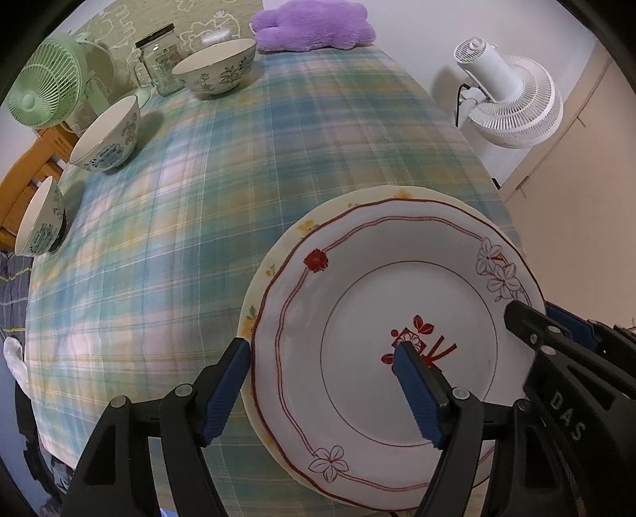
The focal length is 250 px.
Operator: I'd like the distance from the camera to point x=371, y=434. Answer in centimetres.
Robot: The camera is 10.7 centimetres from point x=371, y=434.
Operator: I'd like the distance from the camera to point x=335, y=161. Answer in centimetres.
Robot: The camera is 20.7 centimetres from point x=335, y=161.
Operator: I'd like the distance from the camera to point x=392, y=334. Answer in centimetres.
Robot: The camera is 12.9 centimetres from point x=392, y=334.
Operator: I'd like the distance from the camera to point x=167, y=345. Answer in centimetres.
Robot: The camera is 16.0 centimetres from point x=167, y=345.
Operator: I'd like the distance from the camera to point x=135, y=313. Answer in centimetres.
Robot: The camera is 16.8 centimetres from point x=135, y=313.
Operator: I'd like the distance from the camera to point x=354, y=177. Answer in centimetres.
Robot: The camera is 20.1 centimetres from point x=354, y=177.
